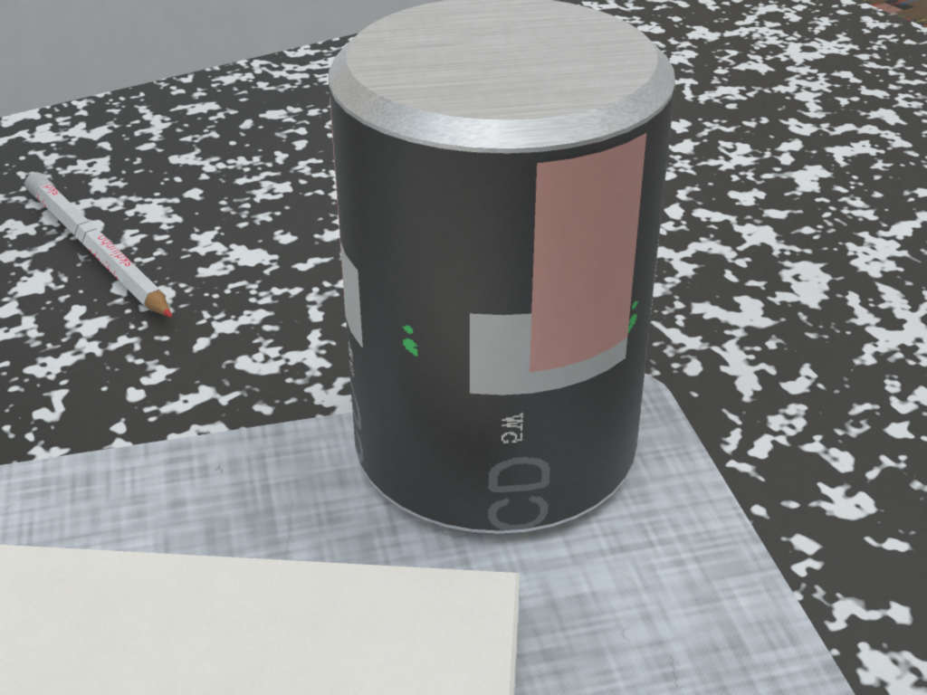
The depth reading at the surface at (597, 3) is 23 inches.
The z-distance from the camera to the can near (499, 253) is 10 inches.
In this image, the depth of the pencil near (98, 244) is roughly 16 inches.
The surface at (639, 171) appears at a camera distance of 10 inches.
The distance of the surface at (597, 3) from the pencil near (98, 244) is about 12 inches.
